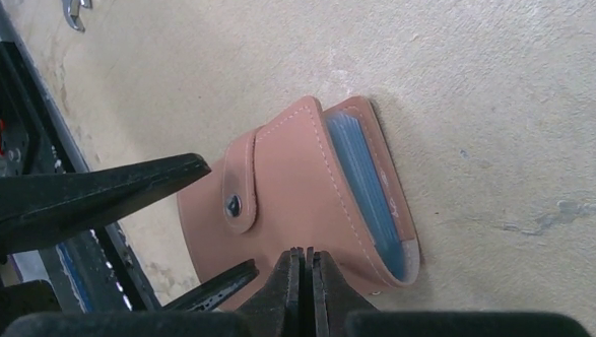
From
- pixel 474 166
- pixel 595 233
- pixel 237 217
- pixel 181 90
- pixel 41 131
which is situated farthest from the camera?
pixel 41 131

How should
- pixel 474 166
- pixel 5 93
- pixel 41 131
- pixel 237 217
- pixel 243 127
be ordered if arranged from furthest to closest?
pixel 5 93 → pixel 41 131 → pixel 243 127 → pixel 237 217 → pixel 474 166

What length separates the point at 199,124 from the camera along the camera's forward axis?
0.818ft

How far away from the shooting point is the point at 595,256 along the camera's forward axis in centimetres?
12.6

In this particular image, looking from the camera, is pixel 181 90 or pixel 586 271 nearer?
pixel 586 271

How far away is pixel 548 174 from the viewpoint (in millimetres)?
131

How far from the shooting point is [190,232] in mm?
210

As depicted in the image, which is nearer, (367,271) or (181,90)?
(367,271)

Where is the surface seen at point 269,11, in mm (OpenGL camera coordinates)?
(-13, 72, -202)

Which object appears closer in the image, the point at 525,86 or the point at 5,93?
the point at 525,86

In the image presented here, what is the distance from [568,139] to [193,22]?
7.58 inches

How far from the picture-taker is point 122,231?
0.335 metres

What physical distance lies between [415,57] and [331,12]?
4.3cm

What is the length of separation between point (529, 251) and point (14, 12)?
1.612ft

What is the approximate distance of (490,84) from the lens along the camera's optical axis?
0.140 meters

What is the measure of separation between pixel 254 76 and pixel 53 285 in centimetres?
33.1

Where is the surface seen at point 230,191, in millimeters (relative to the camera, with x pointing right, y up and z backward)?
(-28, -9, -186)

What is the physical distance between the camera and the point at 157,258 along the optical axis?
0.300 metres

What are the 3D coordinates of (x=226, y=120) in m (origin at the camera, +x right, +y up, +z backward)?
(-0.037, 0.025, -0.232)

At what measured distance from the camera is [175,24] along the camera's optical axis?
0.830 feet

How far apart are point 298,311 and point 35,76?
42.1 centimetres

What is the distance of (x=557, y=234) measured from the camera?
0.132 meters

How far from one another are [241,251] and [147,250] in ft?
0.479
